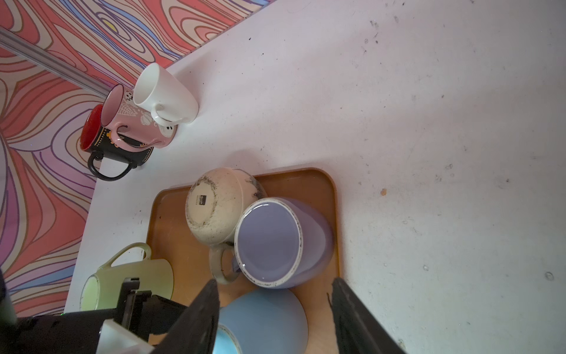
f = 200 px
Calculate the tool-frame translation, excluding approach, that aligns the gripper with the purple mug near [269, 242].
0.005 m left and 0.048 m down.
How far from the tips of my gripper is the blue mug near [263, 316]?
Approximately 0.126 m.
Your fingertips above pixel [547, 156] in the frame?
No.
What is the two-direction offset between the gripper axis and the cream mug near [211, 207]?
0.075 m left and 0.047 m down.
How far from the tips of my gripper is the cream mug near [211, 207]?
Approximately 0.158 m.
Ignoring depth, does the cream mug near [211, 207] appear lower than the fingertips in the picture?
No.
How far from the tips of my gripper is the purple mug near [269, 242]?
Approximately 0.093 m.
